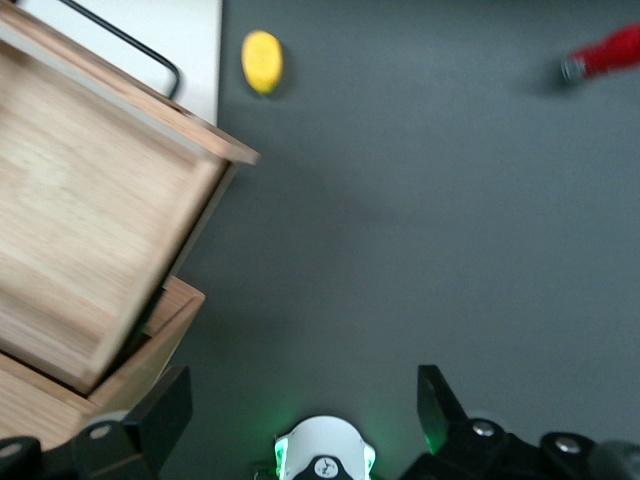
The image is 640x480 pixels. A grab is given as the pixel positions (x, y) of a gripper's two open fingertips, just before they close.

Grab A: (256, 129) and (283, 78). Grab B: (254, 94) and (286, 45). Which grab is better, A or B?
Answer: B

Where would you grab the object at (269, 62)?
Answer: [[239, 64], [288, 65]]

